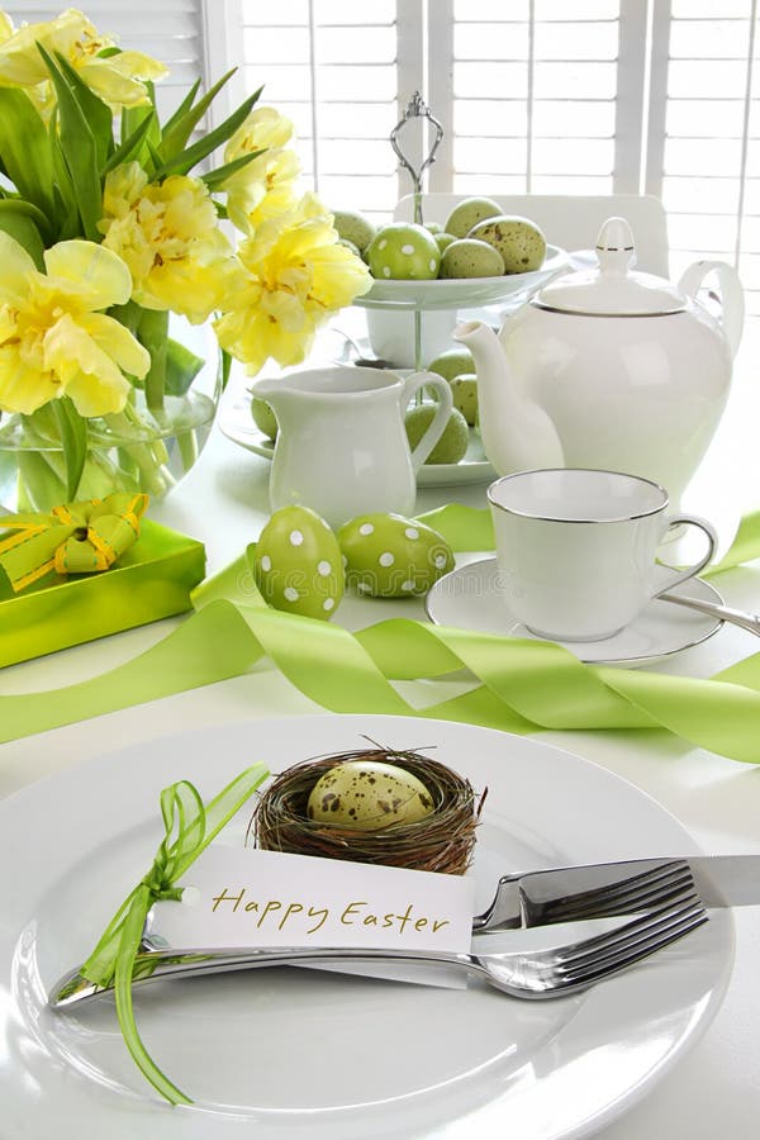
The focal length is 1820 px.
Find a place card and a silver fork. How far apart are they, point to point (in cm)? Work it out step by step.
Place card: pixel (316, 908), depth ~ 59.3 cm
Silver fork: pixel (492, 969), depth ~ 57.6 cm
Gap in the image plane ~ 5.8 cm
Depth gap = 59.3 - 57.6 = 1.7 cm
Total distance = sqrt(gap in the image plane**2 + depth gap**2) = sqrt(5.8**2 + 1.7**2) = 6.0 cm
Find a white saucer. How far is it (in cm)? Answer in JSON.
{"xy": [625, 647], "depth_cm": 83.1}
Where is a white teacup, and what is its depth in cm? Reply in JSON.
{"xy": [582, 549], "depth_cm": 81.8}
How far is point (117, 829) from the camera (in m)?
0.655
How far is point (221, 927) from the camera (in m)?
0.586
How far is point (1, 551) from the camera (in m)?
0.863
